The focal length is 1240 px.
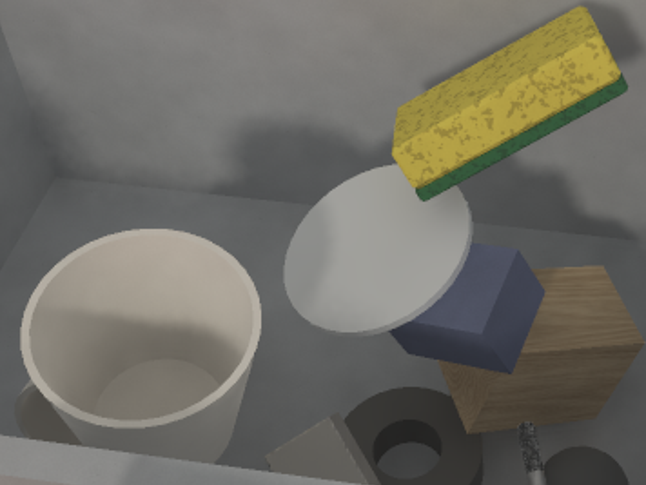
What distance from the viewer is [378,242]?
1.807 feet

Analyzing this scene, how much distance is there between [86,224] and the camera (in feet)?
2.390

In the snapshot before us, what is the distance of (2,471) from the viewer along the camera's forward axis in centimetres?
41.6

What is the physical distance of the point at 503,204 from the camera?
678mm

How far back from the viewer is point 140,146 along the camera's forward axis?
71.9 centimetres

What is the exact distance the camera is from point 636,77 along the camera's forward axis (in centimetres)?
59.0

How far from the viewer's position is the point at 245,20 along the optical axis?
0.630m

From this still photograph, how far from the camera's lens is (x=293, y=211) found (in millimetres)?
717
